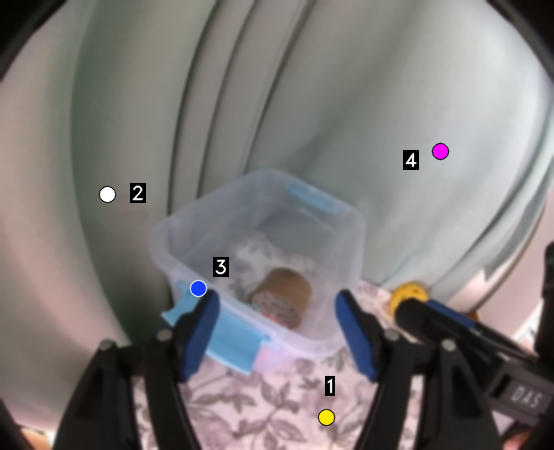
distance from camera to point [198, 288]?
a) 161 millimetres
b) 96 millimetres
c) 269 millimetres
a

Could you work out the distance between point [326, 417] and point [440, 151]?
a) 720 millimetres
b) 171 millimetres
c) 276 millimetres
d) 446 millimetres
d

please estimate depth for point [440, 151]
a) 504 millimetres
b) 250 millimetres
b

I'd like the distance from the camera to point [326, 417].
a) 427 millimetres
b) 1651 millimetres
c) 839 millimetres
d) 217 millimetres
d

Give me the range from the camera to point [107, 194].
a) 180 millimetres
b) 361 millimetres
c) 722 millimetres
a

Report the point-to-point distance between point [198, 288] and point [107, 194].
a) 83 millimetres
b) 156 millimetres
b

